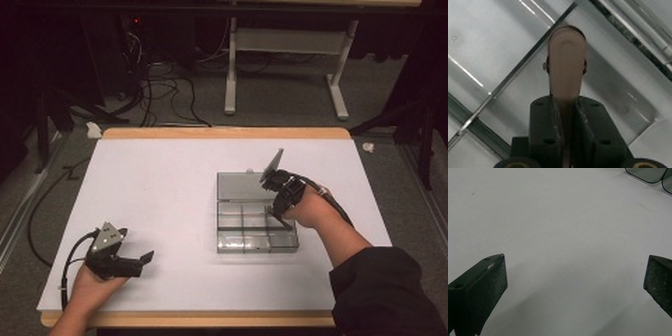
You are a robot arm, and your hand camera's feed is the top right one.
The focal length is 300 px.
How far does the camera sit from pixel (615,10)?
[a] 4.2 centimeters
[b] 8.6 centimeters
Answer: [b] 8.6 centimeters
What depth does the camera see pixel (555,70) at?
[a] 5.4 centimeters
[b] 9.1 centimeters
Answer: [b] 9.1 centimeters
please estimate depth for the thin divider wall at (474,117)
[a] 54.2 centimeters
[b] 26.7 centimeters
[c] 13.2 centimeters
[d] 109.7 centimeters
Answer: [c] 13.2 centimeters
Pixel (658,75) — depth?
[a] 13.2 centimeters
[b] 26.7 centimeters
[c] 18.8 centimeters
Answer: [a] 13.2 centimeters
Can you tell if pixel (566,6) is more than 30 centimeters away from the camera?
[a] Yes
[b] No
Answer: [b] No
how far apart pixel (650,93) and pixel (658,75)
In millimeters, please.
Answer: 8 millimeters.
